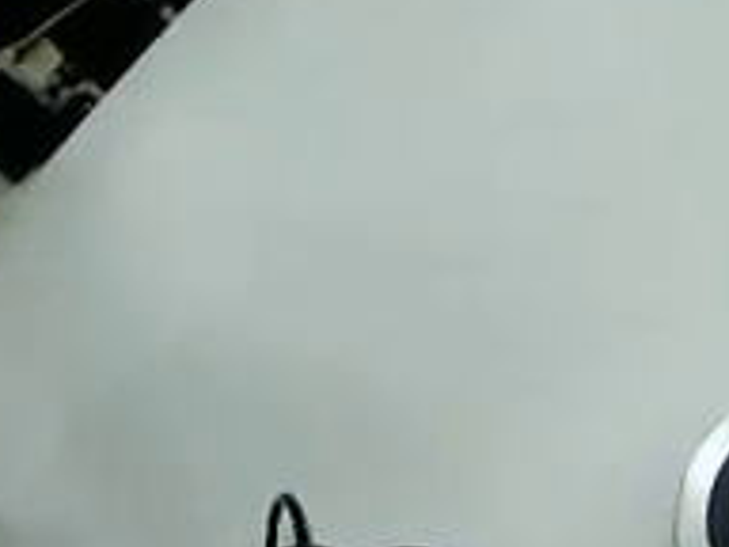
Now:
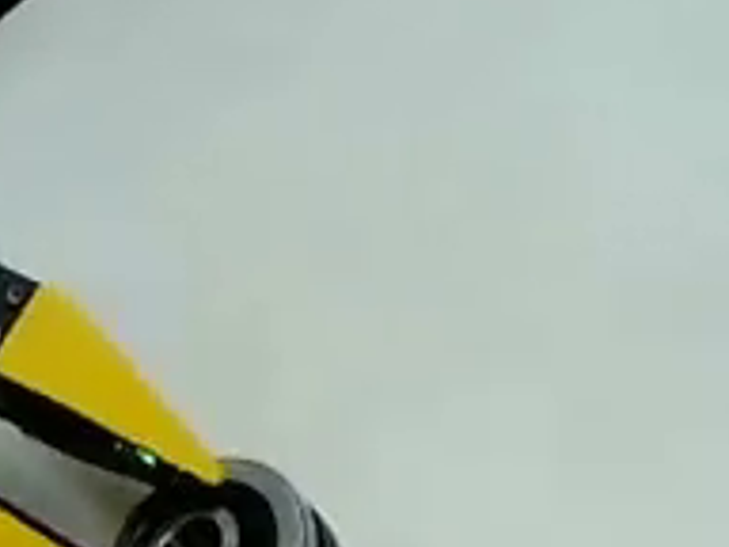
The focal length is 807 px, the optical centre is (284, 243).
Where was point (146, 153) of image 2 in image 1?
[482, 55]
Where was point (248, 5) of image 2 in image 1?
out of view
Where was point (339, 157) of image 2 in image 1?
out of view
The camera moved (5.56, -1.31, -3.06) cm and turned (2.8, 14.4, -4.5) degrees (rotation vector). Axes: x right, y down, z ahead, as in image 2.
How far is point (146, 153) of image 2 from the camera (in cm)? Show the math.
Match in image 1: (482, 55)
Lens distortion: too large to triangulate
Depth ≈ 29.9 cm
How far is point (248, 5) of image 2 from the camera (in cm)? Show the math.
Match in image 1: out of view, so can't triangulate
Depth ≈ 36.4 cm
